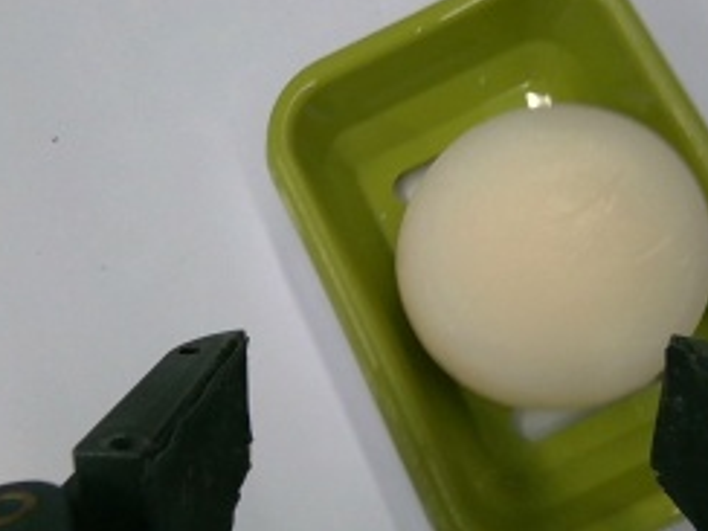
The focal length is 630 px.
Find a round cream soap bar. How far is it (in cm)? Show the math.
Location: (555, 245)
Opposite edges: (554, 105), (554, 407)
Size in the image = 407 - 105 = 302 px
True size ≈ 6.3 cm
Depth = focal length · true size / size in the image = 630 · 6.3 / 302 = 13.1 cm
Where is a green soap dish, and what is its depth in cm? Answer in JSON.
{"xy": [529, 42], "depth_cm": 16.0}
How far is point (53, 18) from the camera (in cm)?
20.0
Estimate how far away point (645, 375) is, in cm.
12.4
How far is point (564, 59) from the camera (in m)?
0.161
